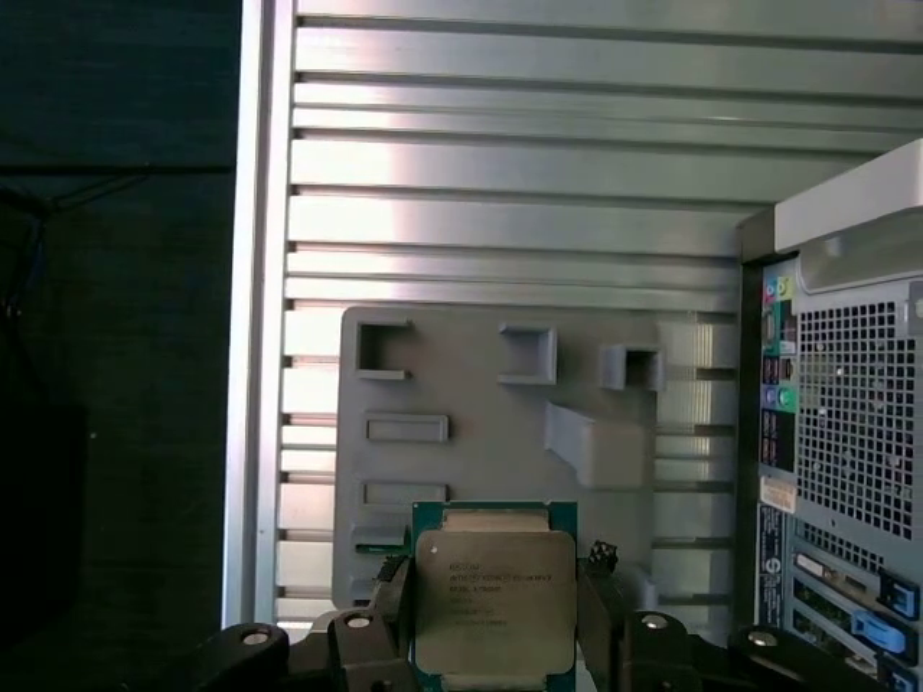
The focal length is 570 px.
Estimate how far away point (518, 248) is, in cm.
39.8
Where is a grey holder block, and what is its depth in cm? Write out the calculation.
Pixel: (626, 366)
Edge pixels: (600, 367), (663, 369)
Size in pixels = sqrt((663 - 600)**2 + (369 - 367)**2) = 63 px
True size ~ 4.1 cm
Distance = focal length * true size / size in pixels = 570 * 4.1 / 63 = 37.1 cm
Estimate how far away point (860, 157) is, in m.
0.402
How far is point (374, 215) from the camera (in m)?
0.396
